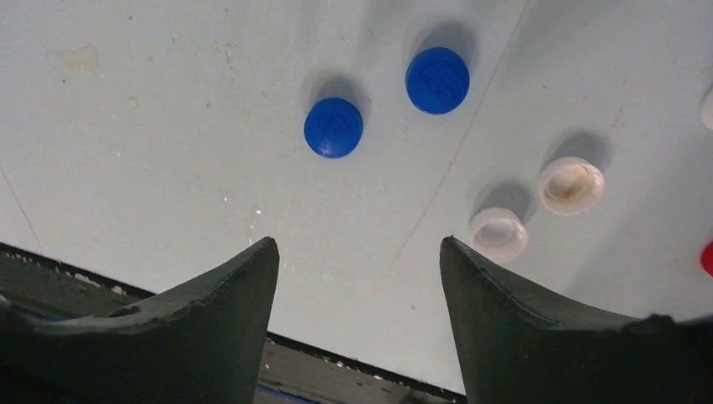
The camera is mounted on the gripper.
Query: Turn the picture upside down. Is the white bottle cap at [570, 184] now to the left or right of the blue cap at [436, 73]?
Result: Left
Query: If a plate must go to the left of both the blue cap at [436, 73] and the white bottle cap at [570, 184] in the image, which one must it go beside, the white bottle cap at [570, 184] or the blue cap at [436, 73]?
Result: The blue cap
